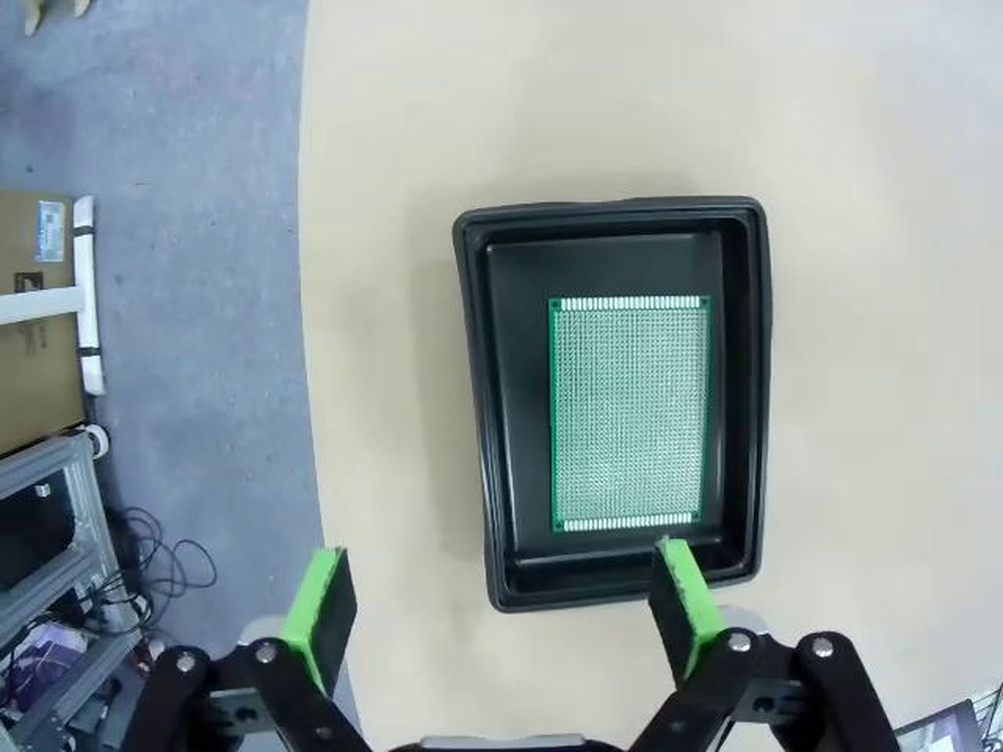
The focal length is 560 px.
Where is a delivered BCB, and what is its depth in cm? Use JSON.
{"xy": [630, 412], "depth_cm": 27.1}
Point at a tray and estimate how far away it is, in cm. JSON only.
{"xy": [483, 404], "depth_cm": 24.1}
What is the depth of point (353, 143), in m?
0.25
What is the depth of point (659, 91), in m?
0.24
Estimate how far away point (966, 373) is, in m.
0.27
